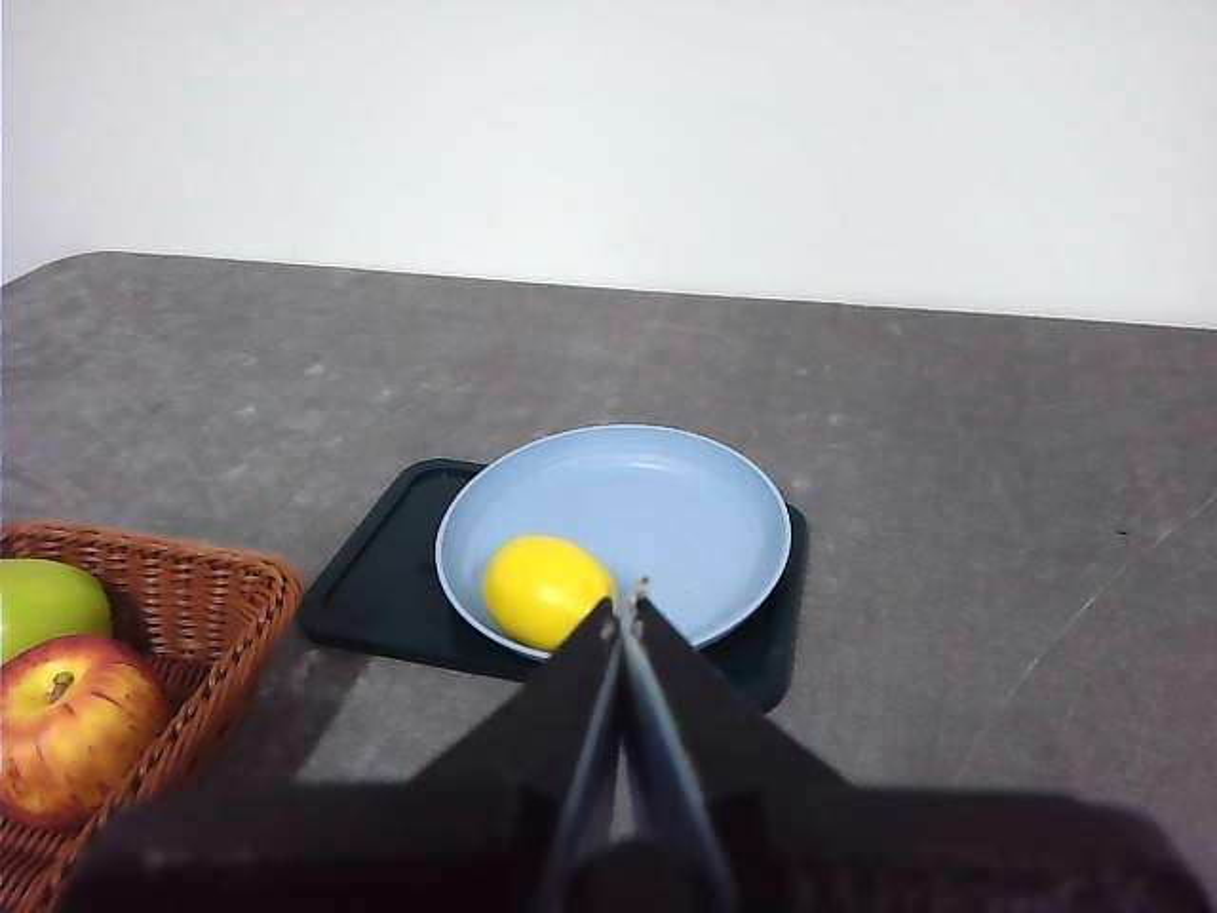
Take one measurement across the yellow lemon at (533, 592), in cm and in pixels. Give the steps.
True size ≈ 5.5 cm
Edge pixels: (500, 625), (581, 547)
Apparent size = sqrt((581 - 500)^2 + (625 - 547)^2) = 112 px
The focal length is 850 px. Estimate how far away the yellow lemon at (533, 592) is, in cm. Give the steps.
Distance = focal length * true size / apparent size = 850 * 5.5 / 112 = 41.7 cm
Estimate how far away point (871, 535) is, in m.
0.514
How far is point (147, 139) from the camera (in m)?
0.847
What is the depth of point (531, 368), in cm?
69.4
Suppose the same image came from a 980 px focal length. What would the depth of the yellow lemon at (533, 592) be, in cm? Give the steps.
Distance = focal length * true size / apparent size = 980 * 5.5 / 112 = 48.1 cm
